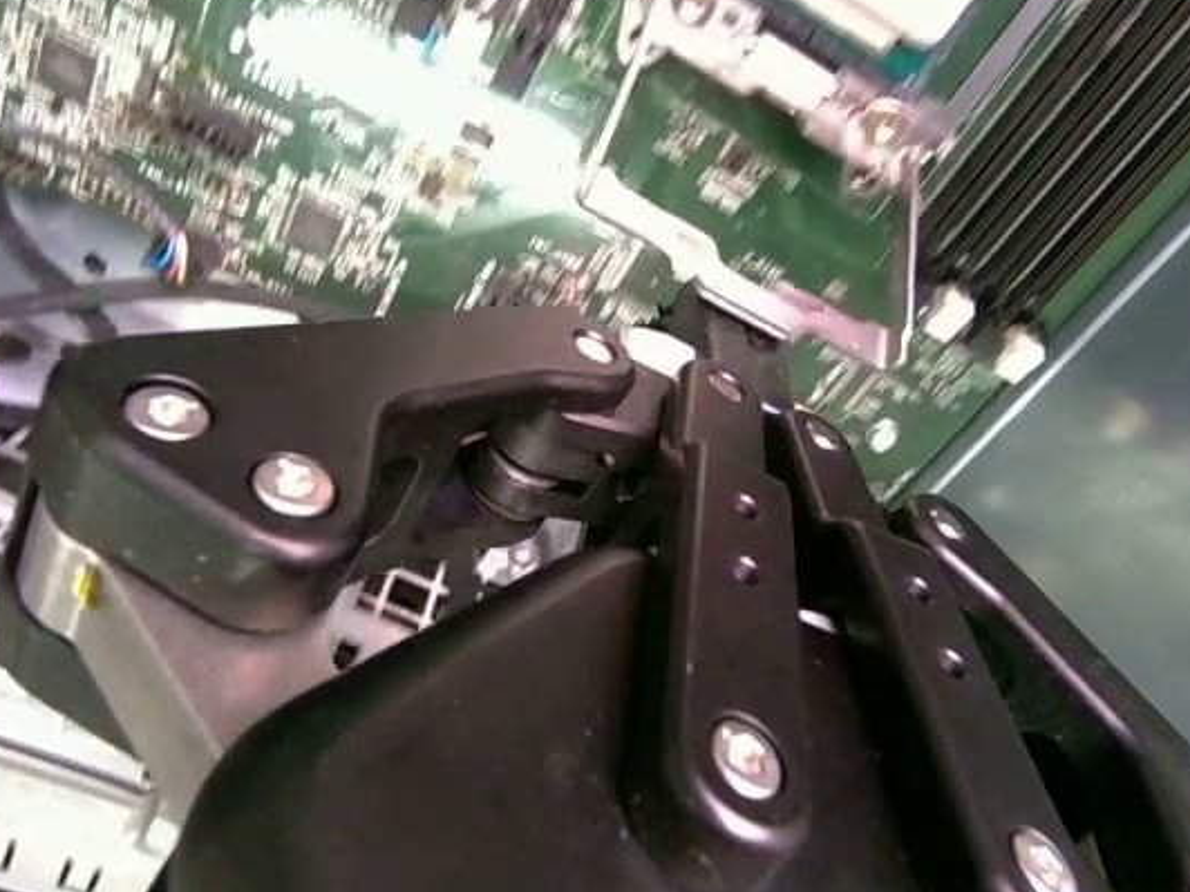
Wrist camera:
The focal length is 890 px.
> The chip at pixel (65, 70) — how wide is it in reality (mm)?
Roughly 13 mm.
